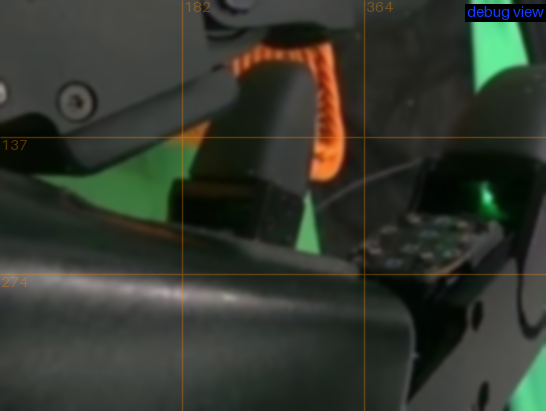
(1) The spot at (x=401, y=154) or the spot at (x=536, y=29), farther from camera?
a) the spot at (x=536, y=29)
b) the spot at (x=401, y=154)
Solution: a)
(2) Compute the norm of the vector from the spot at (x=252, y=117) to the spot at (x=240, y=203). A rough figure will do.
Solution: 2cm
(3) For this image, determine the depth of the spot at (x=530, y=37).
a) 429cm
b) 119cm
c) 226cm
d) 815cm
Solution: b)
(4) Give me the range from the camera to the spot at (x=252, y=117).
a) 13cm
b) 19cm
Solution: b)
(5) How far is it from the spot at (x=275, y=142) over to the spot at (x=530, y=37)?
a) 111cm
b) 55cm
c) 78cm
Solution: a)
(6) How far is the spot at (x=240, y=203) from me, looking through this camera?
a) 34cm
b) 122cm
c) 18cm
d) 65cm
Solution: c)
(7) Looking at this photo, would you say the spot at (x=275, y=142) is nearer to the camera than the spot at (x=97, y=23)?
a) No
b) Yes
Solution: a)
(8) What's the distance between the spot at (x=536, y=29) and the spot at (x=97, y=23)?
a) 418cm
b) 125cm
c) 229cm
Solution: b)
